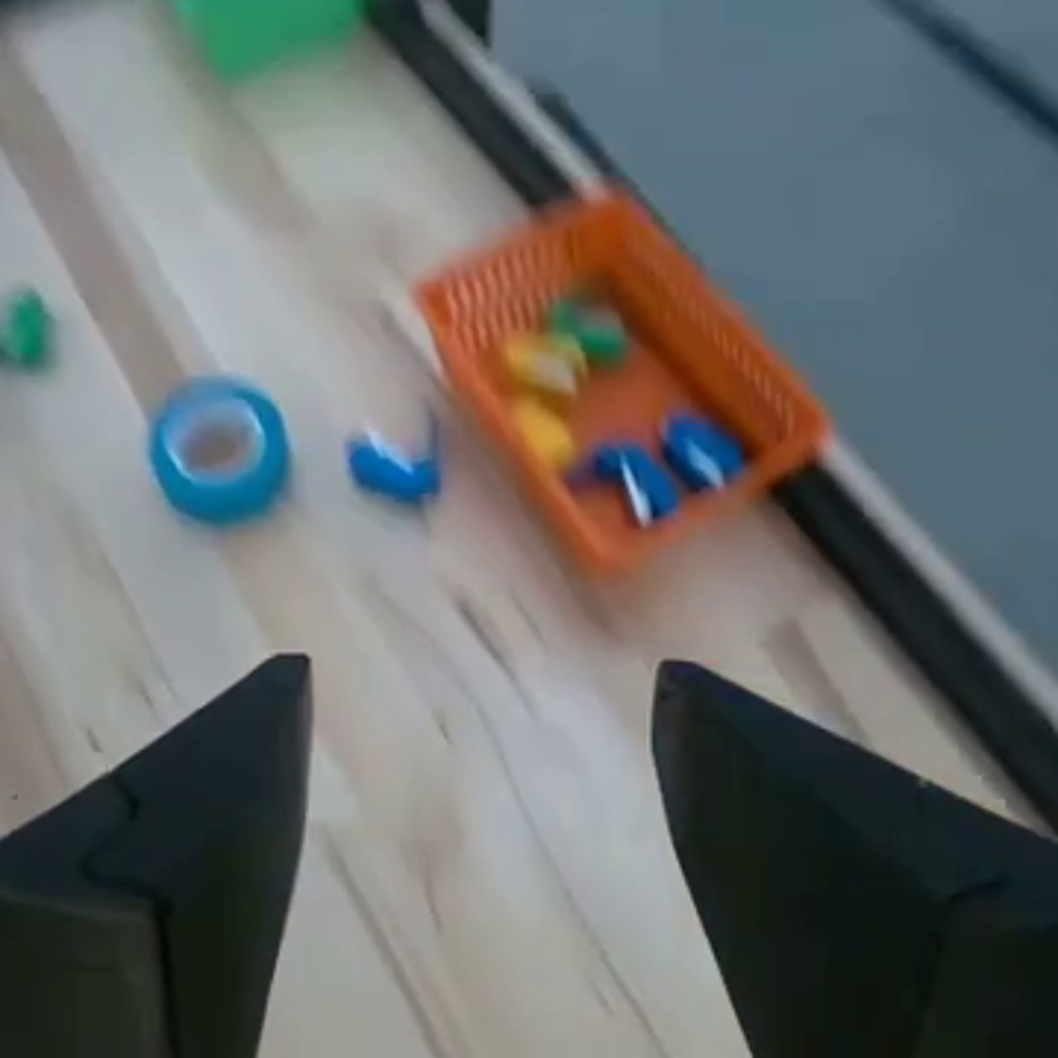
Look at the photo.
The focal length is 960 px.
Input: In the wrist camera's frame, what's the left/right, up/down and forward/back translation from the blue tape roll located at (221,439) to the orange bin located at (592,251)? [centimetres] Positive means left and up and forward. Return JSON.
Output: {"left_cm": -17.3, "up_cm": 8.9, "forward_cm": 0.2}
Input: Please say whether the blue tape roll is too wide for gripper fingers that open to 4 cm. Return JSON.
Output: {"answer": true}
